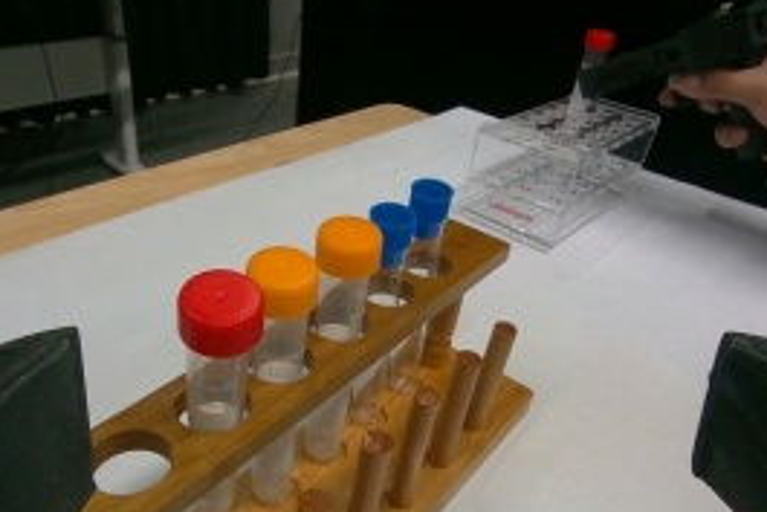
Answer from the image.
Question: If someone pokes the right side of the blue cap near (395, 218) from the camera's perspective, does it slide farther or closer with respect to the red cap near (218, 302)?
Answer: closer

Question: So that the arms' paths don't cross, which object should the right-hand arm in the image handle, the blue cap near (395, 218) or the red cap near (218, 302)?
Answer: the blue cap

